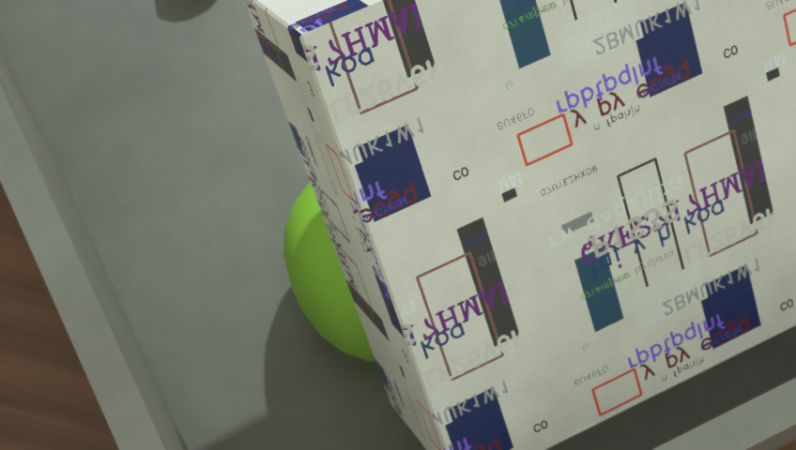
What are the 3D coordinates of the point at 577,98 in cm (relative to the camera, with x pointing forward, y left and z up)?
(47.3, -5.3, 3.7)

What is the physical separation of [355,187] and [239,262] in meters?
0.174

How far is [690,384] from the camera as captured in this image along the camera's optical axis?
23.92 inches

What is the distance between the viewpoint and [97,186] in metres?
0.631

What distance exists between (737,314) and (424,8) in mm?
155

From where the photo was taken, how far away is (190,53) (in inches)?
25.48

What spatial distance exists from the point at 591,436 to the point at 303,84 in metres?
0.211

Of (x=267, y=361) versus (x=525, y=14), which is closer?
(x=525, y=14)

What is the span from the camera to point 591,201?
1.595 feet

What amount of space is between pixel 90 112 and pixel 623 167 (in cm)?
24.7

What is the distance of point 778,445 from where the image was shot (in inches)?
22.80

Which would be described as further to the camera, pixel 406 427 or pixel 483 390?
pixel 406 427

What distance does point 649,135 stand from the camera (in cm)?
48.6

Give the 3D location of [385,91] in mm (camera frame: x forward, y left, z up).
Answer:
(450, 4, 38)

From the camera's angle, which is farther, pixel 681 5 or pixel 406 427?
pixel 406 427

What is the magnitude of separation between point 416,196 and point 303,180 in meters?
0.173

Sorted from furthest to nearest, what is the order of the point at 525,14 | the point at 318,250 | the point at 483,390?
the point at 318,250, the point at 483,390, the point at 525,14

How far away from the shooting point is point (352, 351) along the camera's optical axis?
56.9 cm

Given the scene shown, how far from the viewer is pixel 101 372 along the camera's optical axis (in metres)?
0.491

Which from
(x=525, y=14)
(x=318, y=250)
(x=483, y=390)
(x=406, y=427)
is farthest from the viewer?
(x=406, y=427)

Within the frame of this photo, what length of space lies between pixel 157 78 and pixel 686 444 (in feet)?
0.901

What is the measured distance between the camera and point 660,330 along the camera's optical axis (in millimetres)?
512

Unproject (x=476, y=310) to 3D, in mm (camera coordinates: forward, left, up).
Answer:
(485, -24, -26)
